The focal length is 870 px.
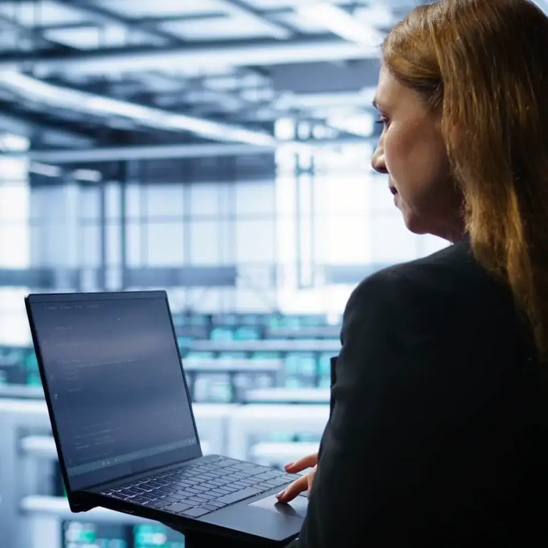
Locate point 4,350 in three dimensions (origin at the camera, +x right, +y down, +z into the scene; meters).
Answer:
(-2.98, 0.85, 9.65)

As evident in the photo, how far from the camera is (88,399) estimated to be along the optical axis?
118cm

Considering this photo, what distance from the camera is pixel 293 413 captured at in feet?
7.43

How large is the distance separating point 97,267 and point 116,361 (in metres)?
16.4

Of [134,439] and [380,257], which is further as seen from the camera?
[380,257]

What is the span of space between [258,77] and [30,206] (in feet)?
29.3

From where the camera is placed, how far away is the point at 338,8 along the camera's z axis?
4133 mm

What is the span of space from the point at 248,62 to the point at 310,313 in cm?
736

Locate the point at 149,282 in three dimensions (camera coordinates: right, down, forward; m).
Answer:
(-2.19, 0.16, 15.37)

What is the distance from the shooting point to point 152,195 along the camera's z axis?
1675 cm

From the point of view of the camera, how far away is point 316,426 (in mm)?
2238

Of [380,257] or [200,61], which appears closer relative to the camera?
[200,61]

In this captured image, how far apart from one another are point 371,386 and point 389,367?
0.02 metres

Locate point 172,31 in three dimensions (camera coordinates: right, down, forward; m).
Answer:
(-0.83, -1.98, 7.14)

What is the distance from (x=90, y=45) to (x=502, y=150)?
7459 mm

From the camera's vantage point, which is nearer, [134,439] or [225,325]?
[134,439]

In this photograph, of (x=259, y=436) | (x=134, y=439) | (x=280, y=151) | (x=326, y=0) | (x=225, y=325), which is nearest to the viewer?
(x=134, y=439)

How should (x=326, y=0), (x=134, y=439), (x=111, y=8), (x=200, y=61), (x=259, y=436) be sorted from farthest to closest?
(x=111, y=8)
(x=200, y=61)
(x=326, y=0)
(x=259, y=436)
(x=134, y=439)

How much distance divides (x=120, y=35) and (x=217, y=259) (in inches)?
392

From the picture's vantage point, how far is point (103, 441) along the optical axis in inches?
46.8

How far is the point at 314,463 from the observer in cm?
117

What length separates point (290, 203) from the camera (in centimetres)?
1612

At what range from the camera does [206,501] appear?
1.10 metres
